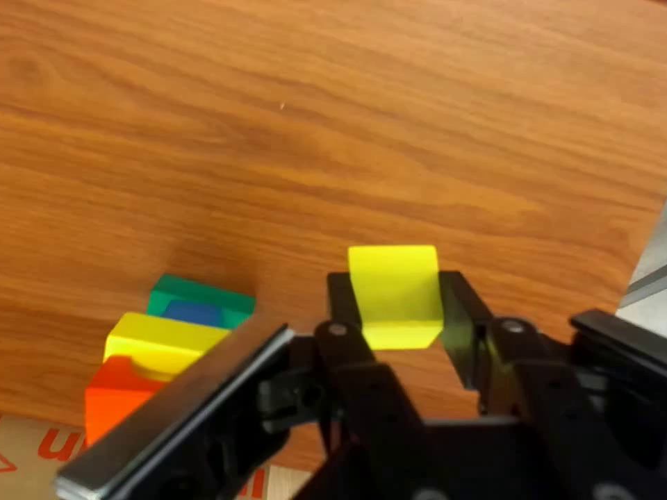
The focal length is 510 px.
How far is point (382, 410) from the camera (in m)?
0.09
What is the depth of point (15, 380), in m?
0.36
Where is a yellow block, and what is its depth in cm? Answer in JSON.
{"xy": [394, 271], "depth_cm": 17.2}
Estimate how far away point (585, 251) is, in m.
0.34
